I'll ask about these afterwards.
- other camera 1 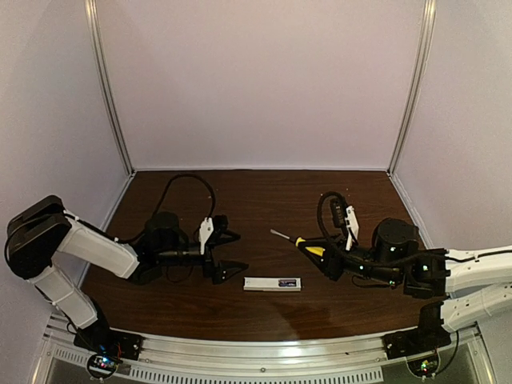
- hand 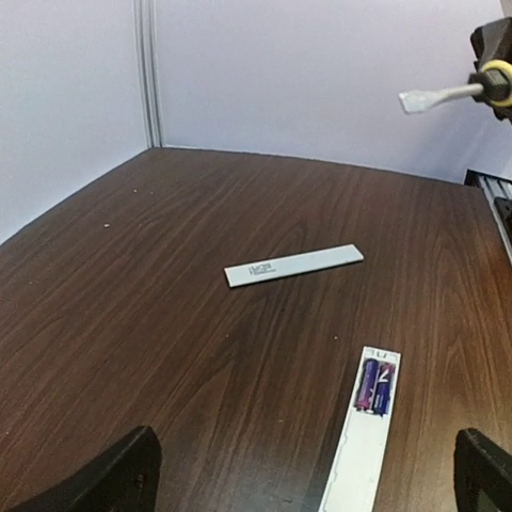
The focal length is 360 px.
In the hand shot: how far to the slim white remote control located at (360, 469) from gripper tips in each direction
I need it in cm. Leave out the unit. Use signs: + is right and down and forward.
[3, 10, 6]
